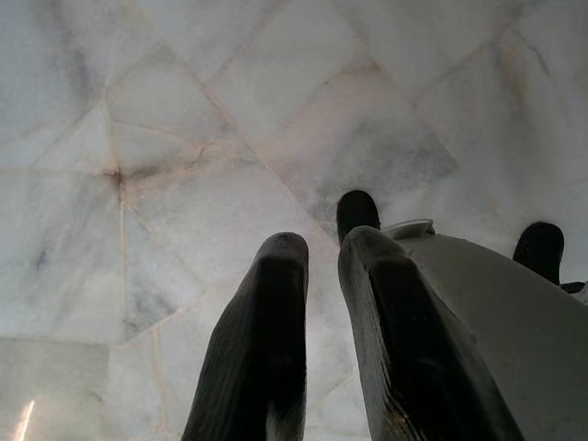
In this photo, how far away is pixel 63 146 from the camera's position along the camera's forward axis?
0.68 m

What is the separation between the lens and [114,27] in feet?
2.14

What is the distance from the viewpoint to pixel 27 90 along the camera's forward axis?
0.67 m

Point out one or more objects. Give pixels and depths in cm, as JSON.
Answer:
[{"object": "pale tiled floor", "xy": [139, 138], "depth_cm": 66.5}]

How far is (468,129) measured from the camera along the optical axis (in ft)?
2.05

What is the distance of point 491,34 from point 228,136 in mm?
473

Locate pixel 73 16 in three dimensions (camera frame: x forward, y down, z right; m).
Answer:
(0.656, -0.359, -0.395)

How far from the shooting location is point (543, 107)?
0.61 m

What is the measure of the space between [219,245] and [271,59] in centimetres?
33.8

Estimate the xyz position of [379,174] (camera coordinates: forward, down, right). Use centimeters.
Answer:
(63.9, -7.7, 14.3)

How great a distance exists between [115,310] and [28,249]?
0.20 m

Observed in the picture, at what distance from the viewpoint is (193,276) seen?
0.68 m

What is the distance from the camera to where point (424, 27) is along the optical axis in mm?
614

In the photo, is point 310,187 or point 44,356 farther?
point 44,356

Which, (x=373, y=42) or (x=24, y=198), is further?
(x=24, y=198)

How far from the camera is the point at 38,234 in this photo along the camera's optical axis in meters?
0.70

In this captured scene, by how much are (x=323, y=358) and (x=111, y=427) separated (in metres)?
0.44
